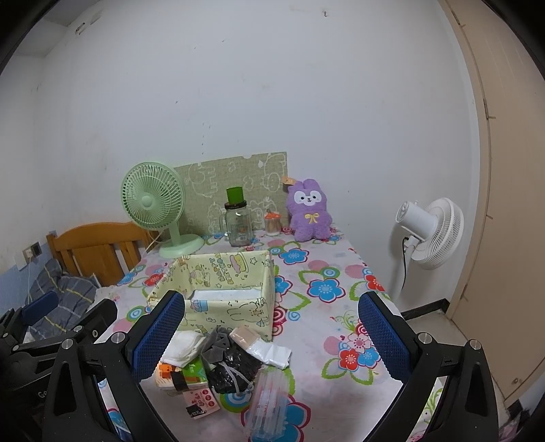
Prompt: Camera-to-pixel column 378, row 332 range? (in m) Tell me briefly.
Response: Close to 0.082 m.

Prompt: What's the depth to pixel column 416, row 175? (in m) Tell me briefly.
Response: 0.721 m.

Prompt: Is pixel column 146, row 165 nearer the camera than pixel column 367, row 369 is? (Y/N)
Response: N

